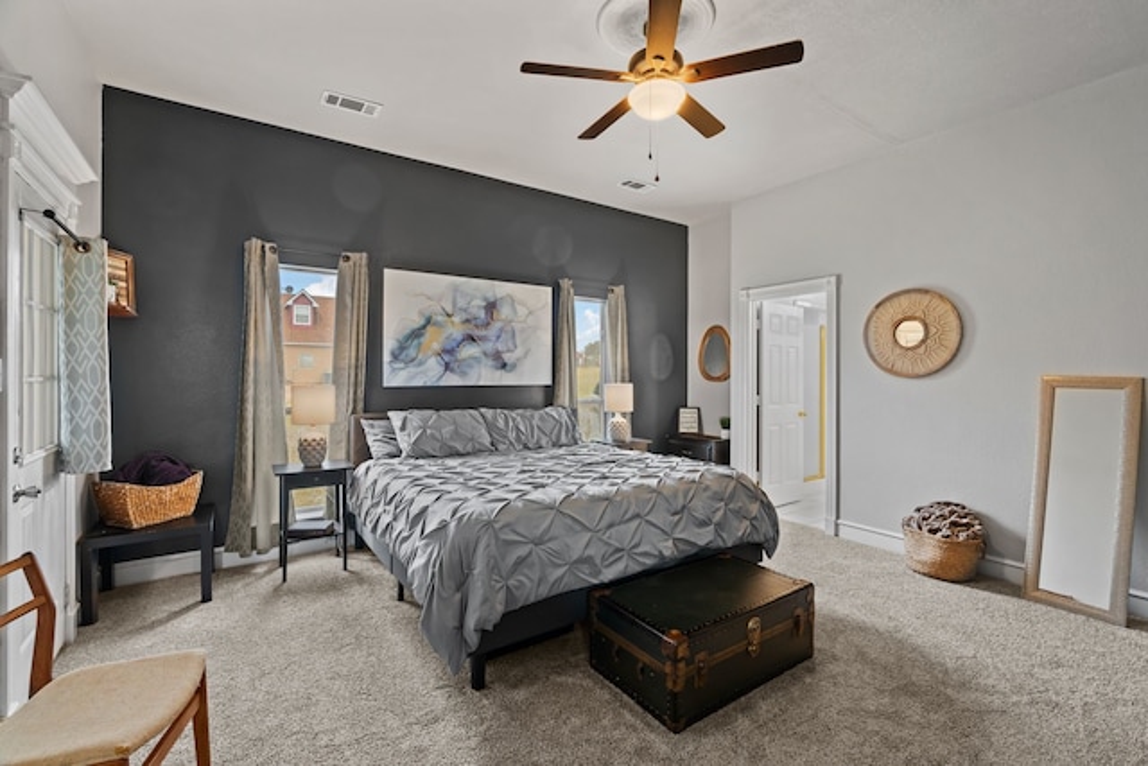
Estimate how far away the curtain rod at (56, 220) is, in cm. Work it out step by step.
Edge pixels: (19, 207), (91, 249)
Actual span ~ 38.1 cm
Span in the image = sqrt((91 - 19)**2 + (249 - 207)**2) = 83 px
Focal length ~ 540 px
Depth = focal length * actual span / span in the image = 540 * 38.1 / 83 = 247.9 cm
